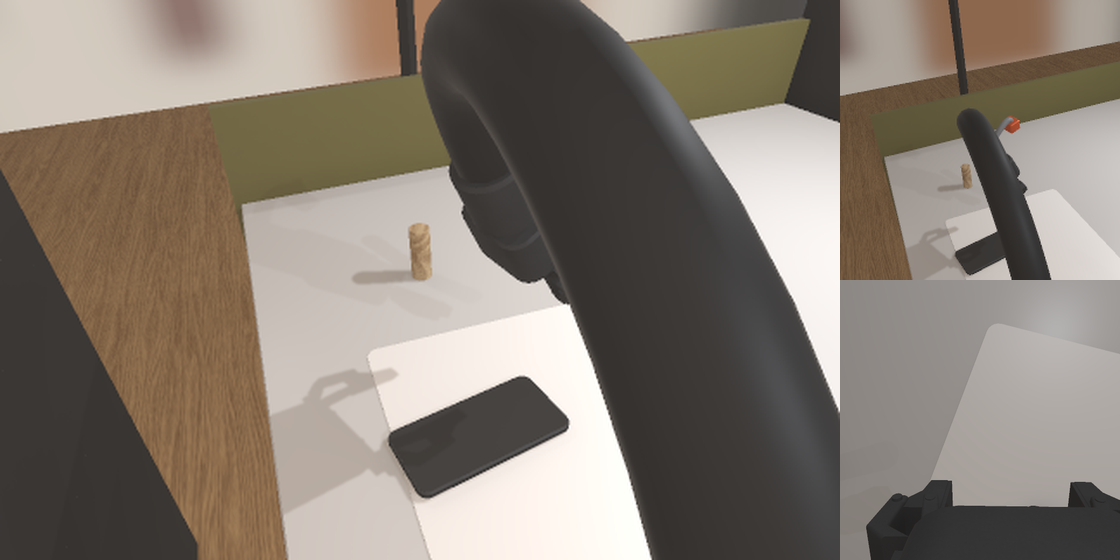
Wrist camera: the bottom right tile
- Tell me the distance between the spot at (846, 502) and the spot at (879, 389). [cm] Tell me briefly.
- Close to 12.7 cm.
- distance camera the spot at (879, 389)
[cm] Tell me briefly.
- Somewhere near 29.6 cm.
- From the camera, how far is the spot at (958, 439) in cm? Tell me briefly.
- Approximately 27.0 cm.
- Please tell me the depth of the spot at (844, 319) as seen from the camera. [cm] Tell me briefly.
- Roughly 32.3 cm from the viewpoint.
